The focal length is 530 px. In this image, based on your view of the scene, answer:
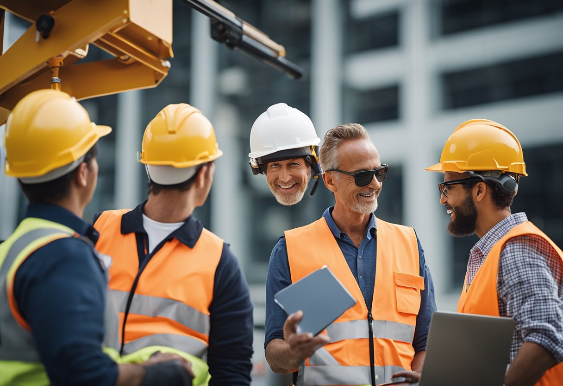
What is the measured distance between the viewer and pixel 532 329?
7.22 feet

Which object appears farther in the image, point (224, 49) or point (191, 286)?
point (224, 49)

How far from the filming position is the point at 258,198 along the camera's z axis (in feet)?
38.2

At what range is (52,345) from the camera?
151cm

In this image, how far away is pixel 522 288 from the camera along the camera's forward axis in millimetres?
2285

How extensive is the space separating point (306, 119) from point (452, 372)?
1850mm

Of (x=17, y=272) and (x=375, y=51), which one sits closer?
(x=17, y=272)

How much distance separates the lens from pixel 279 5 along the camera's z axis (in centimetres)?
1168

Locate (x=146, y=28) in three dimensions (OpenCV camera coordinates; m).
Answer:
(-0.60, -0.73, 2.35)

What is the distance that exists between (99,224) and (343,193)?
1.29 meters

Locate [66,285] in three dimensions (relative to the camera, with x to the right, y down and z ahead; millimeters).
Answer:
(-634, 271, 1555)

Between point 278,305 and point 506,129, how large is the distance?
1554 mm

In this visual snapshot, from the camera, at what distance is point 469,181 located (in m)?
2.78

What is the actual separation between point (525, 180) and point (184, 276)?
830cm

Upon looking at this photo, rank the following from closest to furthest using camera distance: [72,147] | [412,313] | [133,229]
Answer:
1. [72,147]
2. [133,229]
3. [412,313]

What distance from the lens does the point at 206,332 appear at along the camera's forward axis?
2.12 meters

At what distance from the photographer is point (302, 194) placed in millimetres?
3367

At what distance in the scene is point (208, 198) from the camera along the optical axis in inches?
478

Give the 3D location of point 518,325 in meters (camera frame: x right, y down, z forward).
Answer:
(1.02, 0.57, 2.26)

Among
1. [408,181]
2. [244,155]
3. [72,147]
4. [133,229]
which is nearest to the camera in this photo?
[72,147]

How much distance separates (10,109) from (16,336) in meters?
1.53

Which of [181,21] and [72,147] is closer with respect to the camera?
[72,147]

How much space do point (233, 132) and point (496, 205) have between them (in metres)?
9.61
